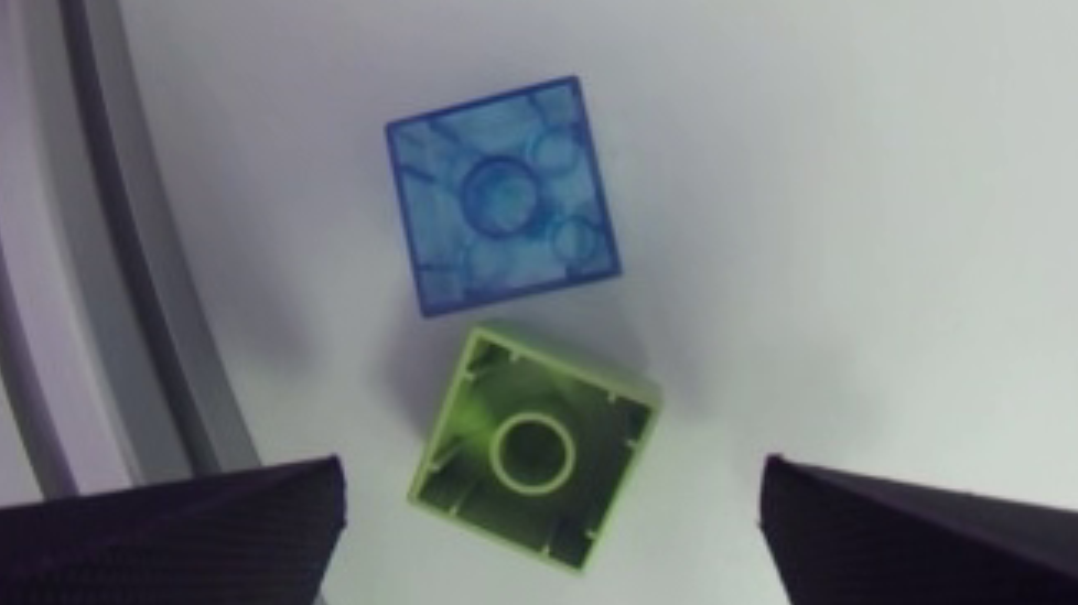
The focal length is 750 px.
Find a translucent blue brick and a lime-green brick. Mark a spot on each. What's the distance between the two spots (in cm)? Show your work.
Translucent blue brick: at (500, 186), depth ≈ 11.4 cm
Lime-green brick: at (543, 418), depth ≈ 11.4 cm
Offset in the image plane ≈ 3.6 cm
Depth offset = 11.4 − 11.4 = 0.0 cm
Straight-line distance = √(offset in the image plane² + depth offset²) = √(3.6² + 0.0²) = 3.6 cm
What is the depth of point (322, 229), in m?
0.140
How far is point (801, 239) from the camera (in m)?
0.130
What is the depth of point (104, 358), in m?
0.107
